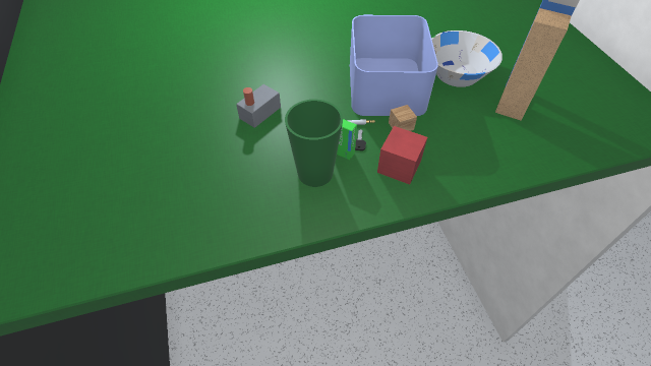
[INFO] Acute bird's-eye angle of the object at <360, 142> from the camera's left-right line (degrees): 83
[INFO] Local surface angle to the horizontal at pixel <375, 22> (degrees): 90
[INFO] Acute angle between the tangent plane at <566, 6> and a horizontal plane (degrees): 78
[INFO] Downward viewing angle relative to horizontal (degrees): 52
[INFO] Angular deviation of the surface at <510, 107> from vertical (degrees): 0
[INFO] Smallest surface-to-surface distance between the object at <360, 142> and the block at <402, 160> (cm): 3.3
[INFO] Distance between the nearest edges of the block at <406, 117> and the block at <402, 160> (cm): 3.3
